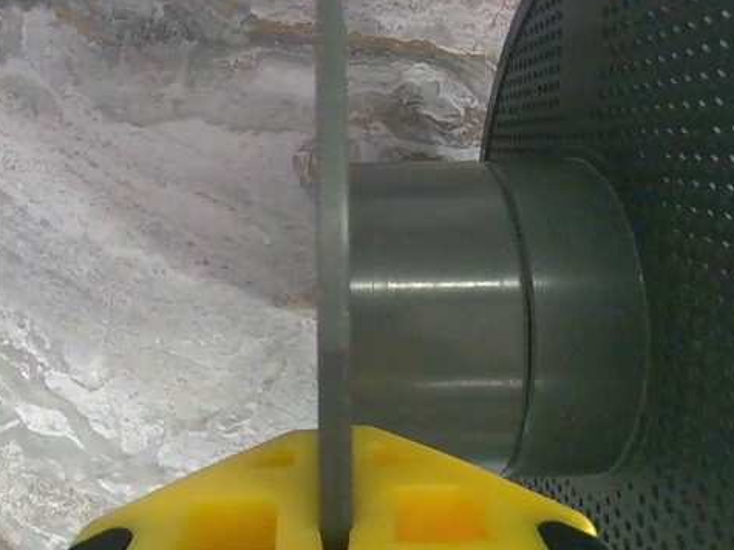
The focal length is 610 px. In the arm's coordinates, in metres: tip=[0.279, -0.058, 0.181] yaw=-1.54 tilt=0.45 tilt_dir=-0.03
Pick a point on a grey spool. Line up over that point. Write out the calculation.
Grey spool: pixel (467, 309)
Where the gripper would land: (316, 316)
Offset right in the image ≈ 0.033 m
Offset up in the image ≈ 0.018 m
Image right, in the arm's axes = (cos(yaw), sin(yaw)) = (cos(-1.54), sin(-1.54)) = (0.031, -1.000)
Image up, in the arm's axes = (-sin(yaw), cos(yaw)) = (1.000, 0.031)
Move = offset right * image right + offset up * image up = 0.033 * (0.031, -1.000) + 0.018 * (1.000, 0.031) = (0.019, -0.032) m
Target = tip + move = (0.279, -0.058) + (0.019, -0.032) = (0.298, -0.090) m
Length of the move = sqrt(0.019^2 + (-0.032)^2) = 0.037 m
Lined up before the move (within 0.02 m)? 0.037 >= 0.02, so no
